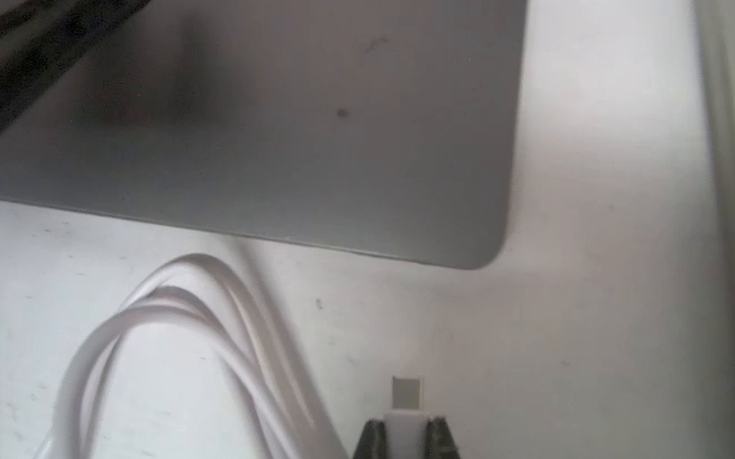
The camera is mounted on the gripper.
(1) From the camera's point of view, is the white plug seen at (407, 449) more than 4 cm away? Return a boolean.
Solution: True
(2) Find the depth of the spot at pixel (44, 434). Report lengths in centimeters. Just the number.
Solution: 12.1
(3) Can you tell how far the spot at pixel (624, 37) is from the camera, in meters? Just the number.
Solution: 0.114
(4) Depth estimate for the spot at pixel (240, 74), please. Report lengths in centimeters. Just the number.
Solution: 11.9
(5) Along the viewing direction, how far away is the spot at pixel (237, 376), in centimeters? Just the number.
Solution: 11.6
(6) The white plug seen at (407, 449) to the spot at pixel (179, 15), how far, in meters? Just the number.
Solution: 0.137
